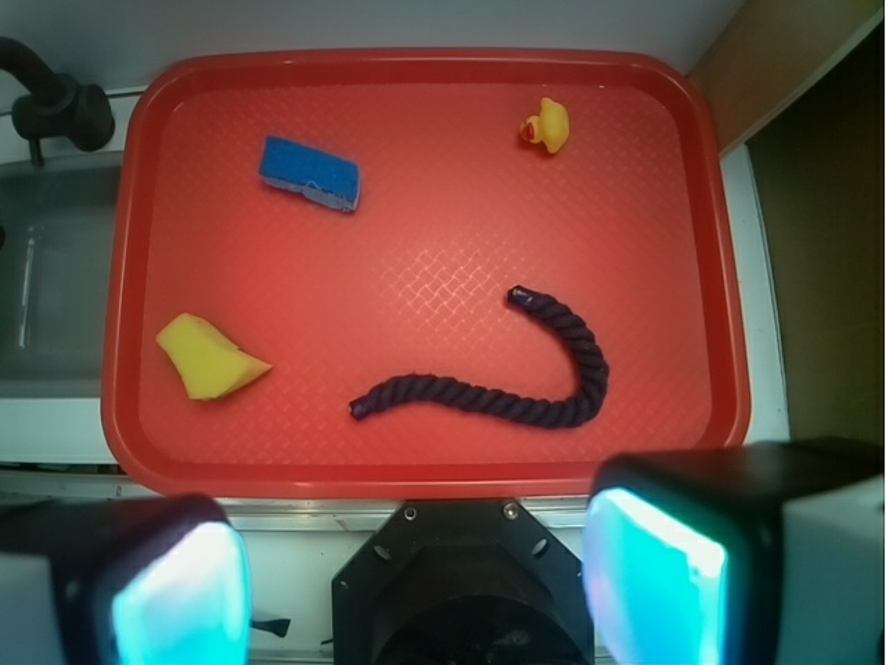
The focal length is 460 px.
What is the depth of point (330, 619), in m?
0.28
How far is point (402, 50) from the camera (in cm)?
30.8
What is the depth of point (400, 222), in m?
0.30
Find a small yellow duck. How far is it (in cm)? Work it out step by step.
Position in the image: (546, 126)
Edges: (538, 143), (560, 103)
Span in the image = √((560 − 538)² + (143 − 103)²) = 46 px
True span ≈ 2.8 cm
Depth = focal length × true span ÷ span in the image = 460 × 2.8 ÷ 46 = 28.0 cm
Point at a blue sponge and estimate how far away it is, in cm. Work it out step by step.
Position in the image: (309, 171)
Edges: (263, 156), (358, 191)
Span in the image = √((358 − 263)² + (191 − 156)²) = 101 px
True span ≈ 6.7 cm
Depth = focal length × true span ÷ span in the image = 460 × 6.7 ÷ 101 = 30.5 cm
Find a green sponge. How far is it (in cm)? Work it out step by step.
Position in the image: (209, 360)
Edges: (190, 315), (235, 390)
Span in the image = √((235 − 190)² + (390 − 315)²) = 87 px
True span ≈ 5.3 cm
Depth = focal length × true span ÷ span in the image = 460 × 5.3 ÷ 87 = 28.0 cm
